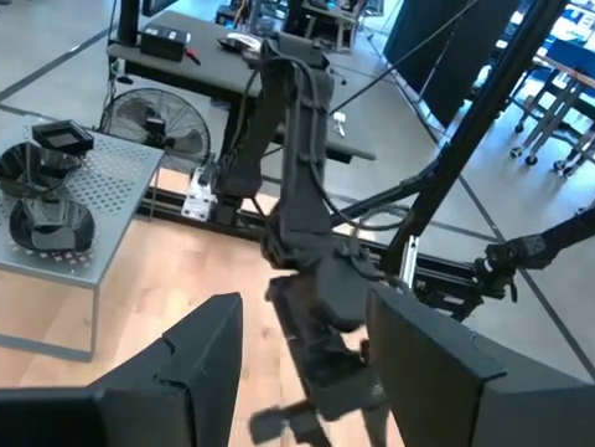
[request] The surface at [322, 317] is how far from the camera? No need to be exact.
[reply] About 34 cm.
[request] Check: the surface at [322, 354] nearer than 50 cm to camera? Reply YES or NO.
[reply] YES
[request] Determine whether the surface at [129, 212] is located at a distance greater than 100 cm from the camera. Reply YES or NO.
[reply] NO
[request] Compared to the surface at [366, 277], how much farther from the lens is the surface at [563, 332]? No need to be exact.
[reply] 197 cm farther.
